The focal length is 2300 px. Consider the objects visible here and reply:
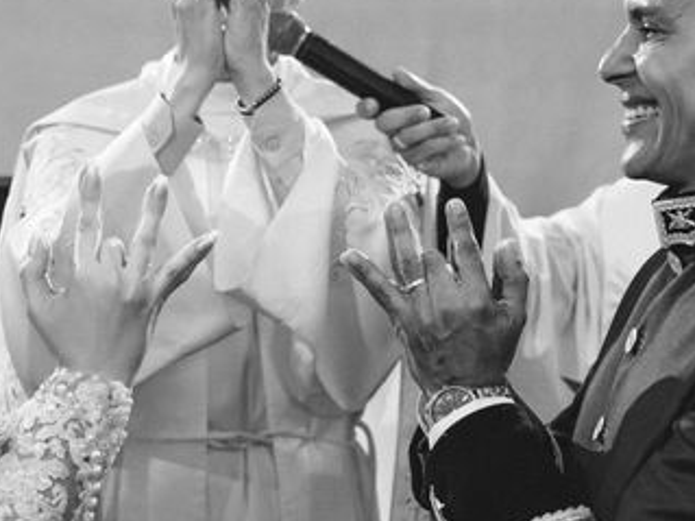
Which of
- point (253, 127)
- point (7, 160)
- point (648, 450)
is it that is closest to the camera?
point (648, 450)

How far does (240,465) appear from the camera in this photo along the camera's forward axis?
162 inches

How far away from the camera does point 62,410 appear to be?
2.70 m

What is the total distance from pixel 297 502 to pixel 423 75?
209 centimetres

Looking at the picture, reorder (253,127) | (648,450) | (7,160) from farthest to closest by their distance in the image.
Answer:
(7,160), (253,127), (648,450)

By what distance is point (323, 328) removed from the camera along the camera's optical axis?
12.8 feet

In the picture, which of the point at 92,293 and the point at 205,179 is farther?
the point at 205,179

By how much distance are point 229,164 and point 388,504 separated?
0.79 meters

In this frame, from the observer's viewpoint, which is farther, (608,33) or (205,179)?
(608,33)

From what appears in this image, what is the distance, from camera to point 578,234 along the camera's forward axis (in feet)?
13.6

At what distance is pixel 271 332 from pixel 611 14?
220 cm

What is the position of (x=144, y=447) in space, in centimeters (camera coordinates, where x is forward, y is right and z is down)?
(409, -36, 33)

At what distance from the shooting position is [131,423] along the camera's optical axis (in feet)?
13.3

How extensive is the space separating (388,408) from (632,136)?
1.84 m

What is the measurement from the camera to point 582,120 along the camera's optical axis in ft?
19.5

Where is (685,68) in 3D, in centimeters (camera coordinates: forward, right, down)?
(261, 38, -22)

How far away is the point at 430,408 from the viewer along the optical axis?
2.63 metres

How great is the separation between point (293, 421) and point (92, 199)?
1.51 metres

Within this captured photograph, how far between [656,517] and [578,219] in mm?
1804

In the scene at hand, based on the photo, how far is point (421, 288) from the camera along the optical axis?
269 centimetres

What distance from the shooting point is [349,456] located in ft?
13.7

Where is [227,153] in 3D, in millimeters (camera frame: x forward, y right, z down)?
(4272, -223, -199)

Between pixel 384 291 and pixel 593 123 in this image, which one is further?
pixel 593 123
